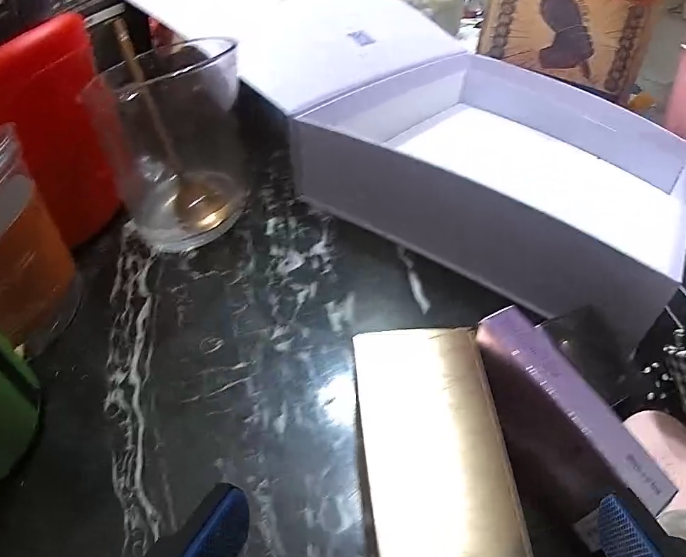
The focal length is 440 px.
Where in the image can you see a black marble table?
(250, 337)

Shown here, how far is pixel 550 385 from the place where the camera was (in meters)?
0.12

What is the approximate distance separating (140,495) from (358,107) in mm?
259

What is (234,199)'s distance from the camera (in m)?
0.26

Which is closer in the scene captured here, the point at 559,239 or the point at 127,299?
the point at 559,239

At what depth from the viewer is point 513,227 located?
193 mm

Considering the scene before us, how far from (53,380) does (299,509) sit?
152mm

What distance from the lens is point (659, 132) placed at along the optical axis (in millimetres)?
282

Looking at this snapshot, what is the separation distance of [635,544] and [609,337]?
0.10 meters

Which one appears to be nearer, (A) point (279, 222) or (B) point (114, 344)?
(B) point (114, 344)

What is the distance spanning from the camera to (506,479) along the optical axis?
0.371 feet

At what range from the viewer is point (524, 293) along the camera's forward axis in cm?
20.9

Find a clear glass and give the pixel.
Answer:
(172, 144)

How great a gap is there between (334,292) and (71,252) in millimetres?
193

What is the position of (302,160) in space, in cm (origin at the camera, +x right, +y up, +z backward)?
(-2.6, 7.2, -26.1)

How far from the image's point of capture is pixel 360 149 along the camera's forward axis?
0.23 m

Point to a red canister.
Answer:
[54, 123]

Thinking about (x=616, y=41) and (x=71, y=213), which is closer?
(x=71, y=213)

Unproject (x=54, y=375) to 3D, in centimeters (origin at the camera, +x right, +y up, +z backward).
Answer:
(-15.8, -4.2, -19.5)

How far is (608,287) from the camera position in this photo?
0.17m
